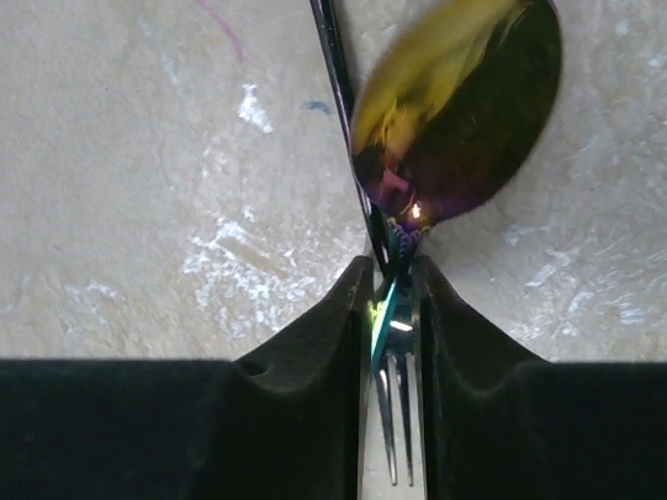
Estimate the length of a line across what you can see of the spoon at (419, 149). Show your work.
Real size ≈ 3.8 cm
Edge pixels: (356, 105), (488, 199)
Size in the image = √((488 − 356)² + (199 − 105)²) = 162 px
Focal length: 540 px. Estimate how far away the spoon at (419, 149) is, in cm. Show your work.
Distance = focal length × real size ÷ size in the image = 540 × 3.8 ÷ 162 = 12.7 cm
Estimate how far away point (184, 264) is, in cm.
16.6
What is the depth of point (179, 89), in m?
0.141
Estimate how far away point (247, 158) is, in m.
0.147
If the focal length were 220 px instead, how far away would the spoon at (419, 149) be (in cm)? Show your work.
Distance = focal length × real size ÷ size in the image = 220 × 3.8 ÷ 162 = 5.2 cm
